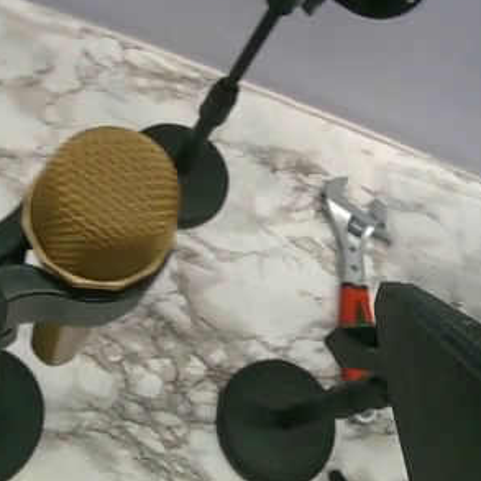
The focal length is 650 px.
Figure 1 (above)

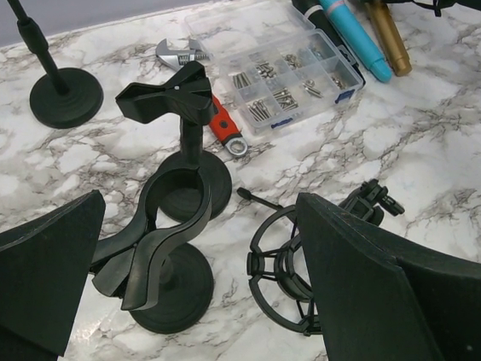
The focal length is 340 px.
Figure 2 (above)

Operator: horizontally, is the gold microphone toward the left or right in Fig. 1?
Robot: left
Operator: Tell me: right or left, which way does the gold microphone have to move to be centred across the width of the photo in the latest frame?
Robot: left
